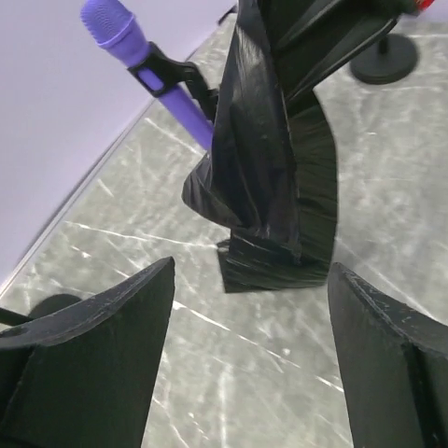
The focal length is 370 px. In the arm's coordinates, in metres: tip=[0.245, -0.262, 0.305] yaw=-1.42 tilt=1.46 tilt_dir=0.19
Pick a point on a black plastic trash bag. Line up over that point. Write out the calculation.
Black plastic trash bag: pixel (265, 181)
Where the gripper would land: (335, 386)
Error right in the image: about 0.004 m
Error up in the image: about 0.051 m
Image right, in the arm's axes = (cos(yaw), sin(yaw)) = (cos(-1.42), sin(-1.42)) = (0.150, -0.989)
Image up, in the arm's axes = (-sin(yaw), cos(yaw)) = (0.989, 0.150)
Move = error right * image right + error up * image up = 0.004 * (0.150, -0.989) + 0.051 * (0.989, 0.150) = (0.051, 0.004) m
New position = tip + move = (0.245, -0.262) + (0.051, 0.004) = (0.296, -0.258) m
Distance to move = sqrt(0.051^2 + 0.004^2) = 0.051 m
Already lined up (within 0.02 m)? 0.051 >= 0.02, so no
